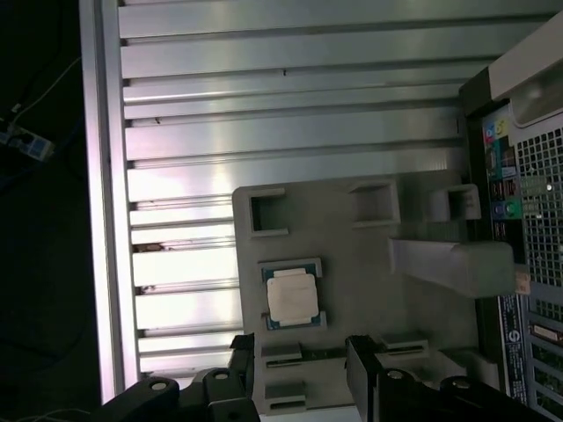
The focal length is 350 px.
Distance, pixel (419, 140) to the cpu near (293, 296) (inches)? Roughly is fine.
~8 in
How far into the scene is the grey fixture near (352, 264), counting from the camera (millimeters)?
~322 mm
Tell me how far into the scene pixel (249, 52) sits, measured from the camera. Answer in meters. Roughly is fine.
~0.33 m
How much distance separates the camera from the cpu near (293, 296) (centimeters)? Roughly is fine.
~31 cm
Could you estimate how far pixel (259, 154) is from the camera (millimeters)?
~332 mm
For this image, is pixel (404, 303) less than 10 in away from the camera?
No
